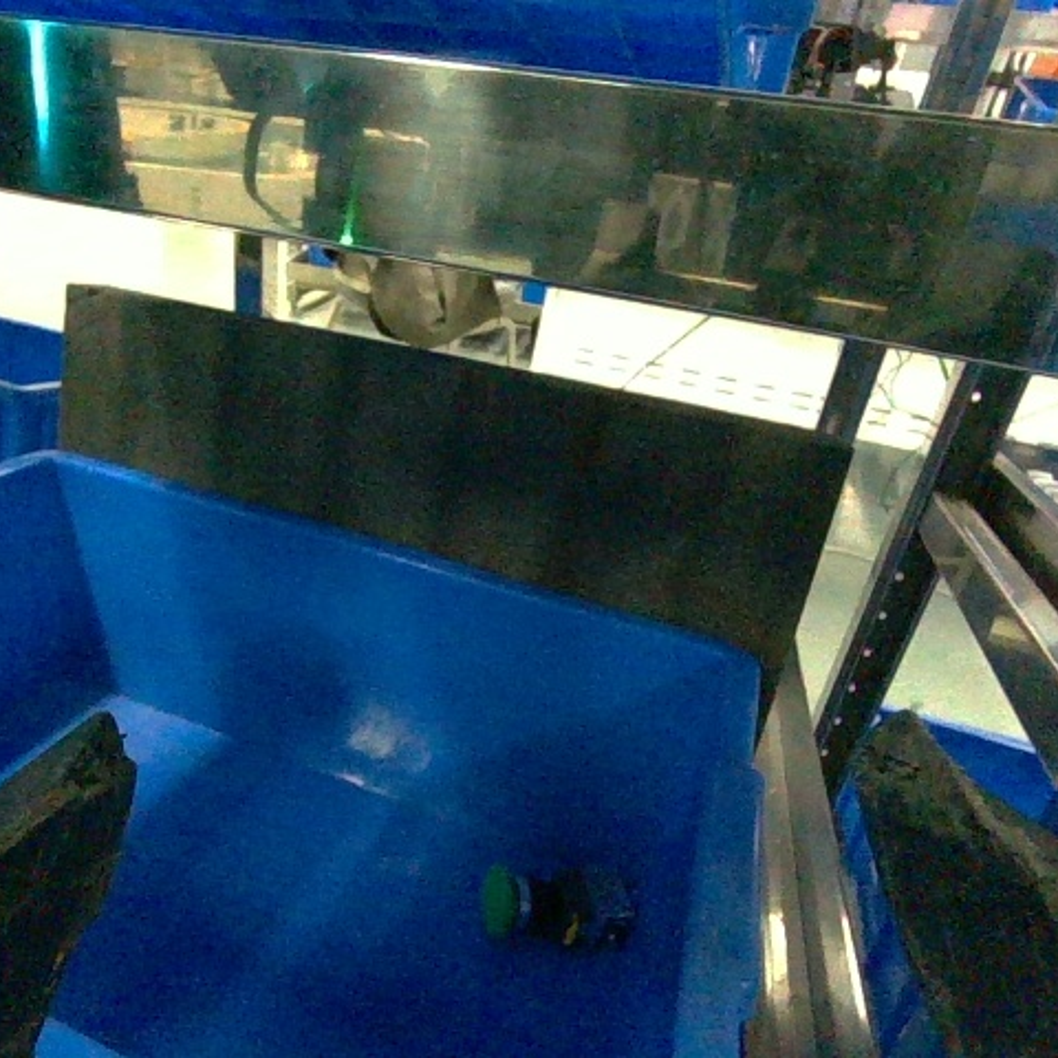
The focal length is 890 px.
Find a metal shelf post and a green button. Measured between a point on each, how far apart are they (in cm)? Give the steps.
Metal shelf post: at (909, 598), depth ≈ 85.9 cm
Green button: at (545, 904), depth ≈ 47.1 cm
Difference across the image ≈ 43.4 cm
Depth difference = 85.9 - 47.1 = 38.8 cm
Distance = √(difference across the image² + depth difference²) = √(43.4² + 38.8²) = 58.2 cm
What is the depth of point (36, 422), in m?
0.86
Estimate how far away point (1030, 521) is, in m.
0.71
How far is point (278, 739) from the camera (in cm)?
58.9
